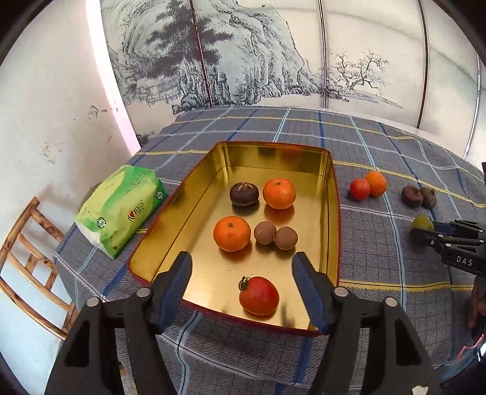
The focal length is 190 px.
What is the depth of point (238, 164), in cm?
31.2
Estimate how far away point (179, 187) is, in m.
0.21
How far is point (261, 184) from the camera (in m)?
0.28
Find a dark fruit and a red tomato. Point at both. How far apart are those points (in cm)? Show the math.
Dark fruit: pixel (243, 194), depth ≈ 23.6 cm
Red tomato: pixel (258, 295), depth ≈ 13.3 cm
Offset in the image plane ≈ 8.5 cm
Depth offset = 23.6 - 13.3 = 10.3 cm
Total distance = √(offset in the image plane² + depth offset²) = √(8.5² + 10.3²) = 13.4 cm
